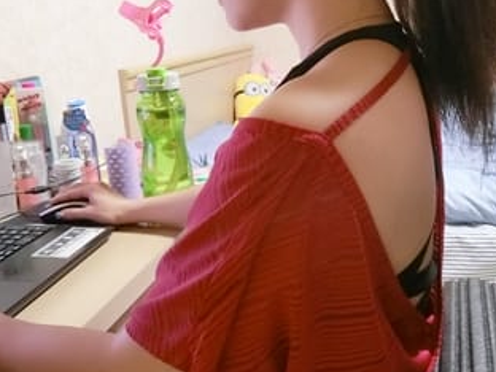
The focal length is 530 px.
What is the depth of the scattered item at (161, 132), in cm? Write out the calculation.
Opposite edges: (159, 68), (168, 192)
Physical span ~ 20.7 cm
Span in the image = sqrt((168 - 159)**2 + (192 - 68)**2) = 124 px
Depth = focal length * physical span / span in the image = 530 * 20.7 / 124 = 88.5 cm
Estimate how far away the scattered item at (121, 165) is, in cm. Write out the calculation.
Opposite edges: (122, 138), (125, 197)
Physical span ~ 9.7 cm
Span in the image = sqrt((125 - 122)**2 + (197 - 138)**2) = 59 px
Depth = focal length * physical span / span in the image = 530 * 9.7 / 59 = 87.1 cm
